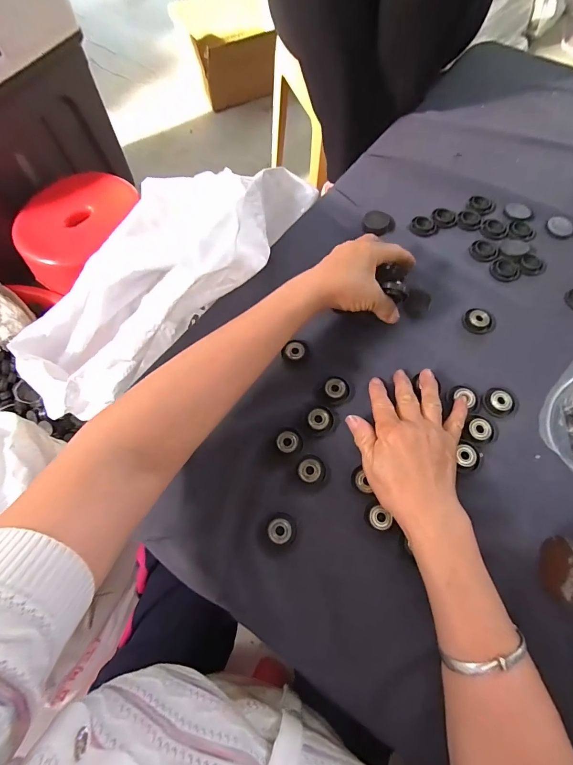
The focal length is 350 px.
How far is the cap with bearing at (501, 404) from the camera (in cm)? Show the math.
Edges: (484, 402), (515, 402)
True size ~ 3.3 cm
Size in the image = 515 - 484 = 31 px
Distance = focal length * true size / size in the image = 350 * 3.3 / 31 = 37.3 cm
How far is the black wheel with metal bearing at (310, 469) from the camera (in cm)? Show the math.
Edges: (296, 470), (324, 470)
True size ~ 2.8 cm
Size in the image = 324 - 296 = 28 px
Distance = focal length * true size / size in the image = 350 * 2.8 / 28 = 35.0 cm
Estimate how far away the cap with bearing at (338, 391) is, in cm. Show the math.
Edges: (323, 389), (349, 389)
True size ~ 2.8 cm
Size in the image = 349 - 323 = 26 px
Distance = focal length * true size / size in the image = 350 * 2.8 / 26 = 37.7 cm
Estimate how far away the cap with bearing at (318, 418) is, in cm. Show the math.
Edges: (306, 420), (333, 420)
True size ~ 2.8 cm
Size in the image = 333 - 306 = 27 px
Distance = focal length * true size / size in the image = 350 * 2.8 / 27 = 36.3 cm
